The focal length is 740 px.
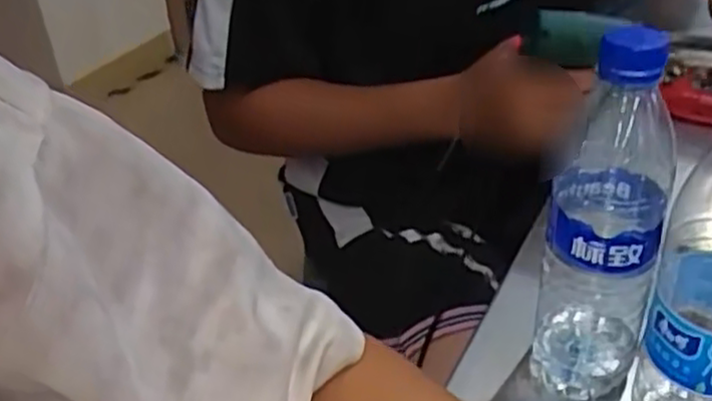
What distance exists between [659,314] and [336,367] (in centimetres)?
17.2

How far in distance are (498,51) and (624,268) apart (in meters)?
0.304

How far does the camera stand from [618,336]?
0.489 m

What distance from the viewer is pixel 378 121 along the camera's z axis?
30.88 inches

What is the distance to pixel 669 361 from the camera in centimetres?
38.6

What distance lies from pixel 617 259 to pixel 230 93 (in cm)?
48.9

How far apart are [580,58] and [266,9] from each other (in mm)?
349

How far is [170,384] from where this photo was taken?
28.1cm

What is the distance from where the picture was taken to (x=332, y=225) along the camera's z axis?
0.882 metres

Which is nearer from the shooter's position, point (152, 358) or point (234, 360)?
point (152, 358)

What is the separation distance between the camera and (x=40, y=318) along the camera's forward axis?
0.703 ft

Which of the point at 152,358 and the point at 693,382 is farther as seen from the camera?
the point at 693,382

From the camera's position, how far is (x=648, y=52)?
1.154 ft

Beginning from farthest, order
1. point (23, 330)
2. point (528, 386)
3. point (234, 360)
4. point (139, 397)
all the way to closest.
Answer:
point (528, 386) > point (234, 360) > point (139, 397) > point (23, 330)

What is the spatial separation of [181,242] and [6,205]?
9.0 cm

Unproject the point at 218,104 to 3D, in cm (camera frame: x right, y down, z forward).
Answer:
(-15.0, -10.4, 79.8)

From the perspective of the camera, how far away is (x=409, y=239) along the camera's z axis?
83.4 cm

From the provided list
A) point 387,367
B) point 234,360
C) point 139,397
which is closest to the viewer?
point 139,397

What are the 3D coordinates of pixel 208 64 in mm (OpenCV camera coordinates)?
(-152, -140, 754)

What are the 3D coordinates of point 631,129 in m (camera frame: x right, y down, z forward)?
(0.154, -0.040, 0.410)

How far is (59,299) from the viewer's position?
21.7 cm

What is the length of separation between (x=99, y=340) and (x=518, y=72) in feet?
1.671

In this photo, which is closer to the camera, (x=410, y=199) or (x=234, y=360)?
(x=234, y=360)
